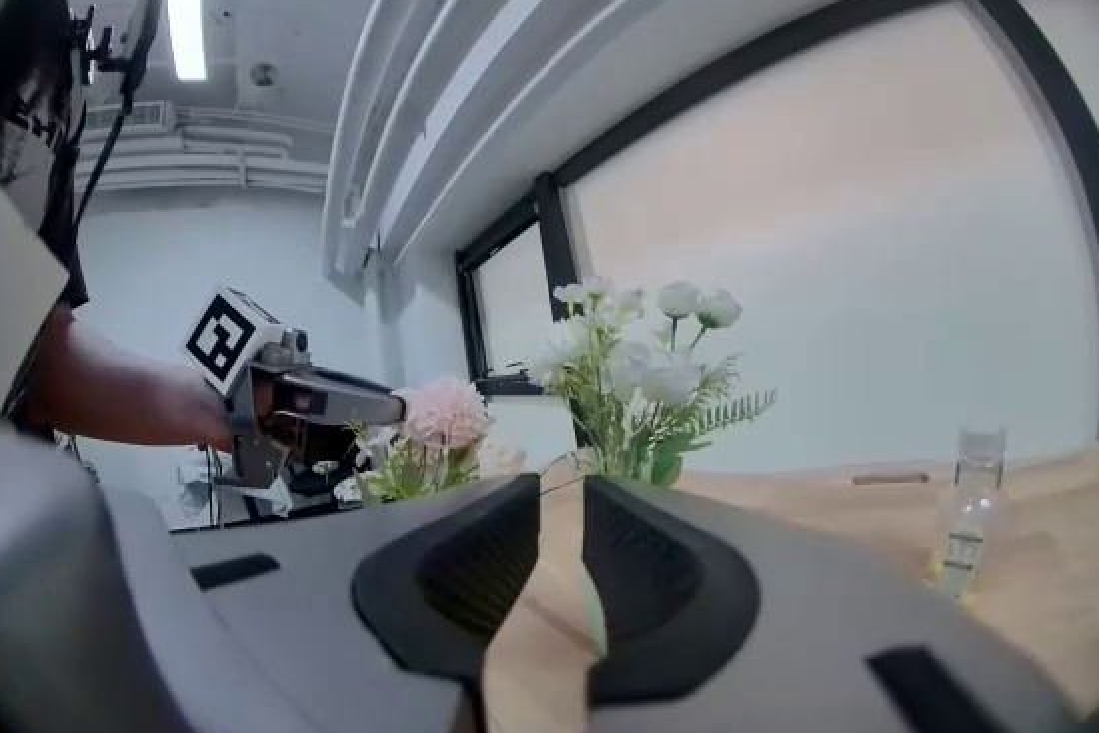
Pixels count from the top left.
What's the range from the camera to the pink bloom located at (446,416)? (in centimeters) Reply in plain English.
The camera is separated from the pink bloom located at (446,416) by 23.5 centimeters.
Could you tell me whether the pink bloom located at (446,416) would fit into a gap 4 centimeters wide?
No
